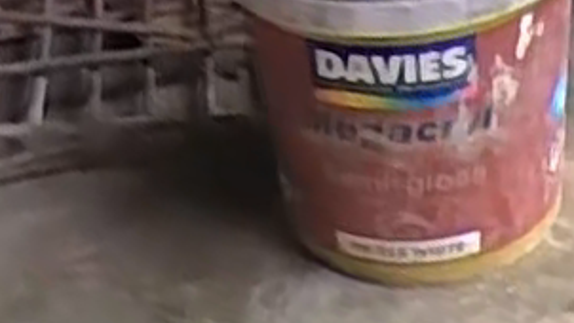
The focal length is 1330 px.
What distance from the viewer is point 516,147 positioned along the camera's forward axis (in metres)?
1.076

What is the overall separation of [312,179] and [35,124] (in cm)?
38.6

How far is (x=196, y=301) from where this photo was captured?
3.785 feet

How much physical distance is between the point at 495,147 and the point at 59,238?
0.436 metres

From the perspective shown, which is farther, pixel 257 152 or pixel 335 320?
pixel 257 152

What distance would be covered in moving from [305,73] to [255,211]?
0.255 m

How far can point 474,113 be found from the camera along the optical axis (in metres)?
1.028

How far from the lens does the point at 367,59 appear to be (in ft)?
3.280

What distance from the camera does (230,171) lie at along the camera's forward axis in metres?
1.297

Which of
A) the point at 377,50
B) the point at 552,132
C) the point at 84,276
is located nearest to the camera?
the point at 377,50

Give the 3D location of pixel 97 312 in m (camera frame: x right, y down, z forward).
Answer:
(-0.164, 0.131, 1.174)

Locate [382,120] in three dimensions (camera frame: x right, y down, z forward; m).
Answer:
(0.075, -0.032, 1.032)

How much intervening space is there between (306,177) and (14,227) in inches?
12.89

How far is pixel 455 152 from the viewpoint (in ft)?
3.429

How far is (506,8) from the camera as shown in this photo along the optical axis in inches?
38.16

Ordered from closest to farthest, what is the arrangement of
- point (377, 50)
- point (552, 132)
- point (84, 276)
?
point (377, 50) < point (552, 132) < point (84, 276)

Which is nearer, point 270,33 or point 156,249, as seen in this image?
point 270,33

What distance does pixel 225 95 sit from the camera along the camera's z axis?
1470 mm

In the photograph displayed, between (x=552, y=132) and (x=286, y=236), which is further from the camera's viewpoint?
(x=286, y=236)

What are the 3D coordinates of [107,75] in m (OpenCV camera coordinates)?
(-0.199, -0.096, 1.484)

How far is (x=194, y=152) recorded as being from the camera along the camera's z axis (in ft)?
4.301

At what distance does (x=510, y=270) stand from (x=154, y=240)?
0.330 meters

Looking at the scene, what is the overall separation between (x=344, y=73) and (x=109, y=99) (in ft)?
1.717
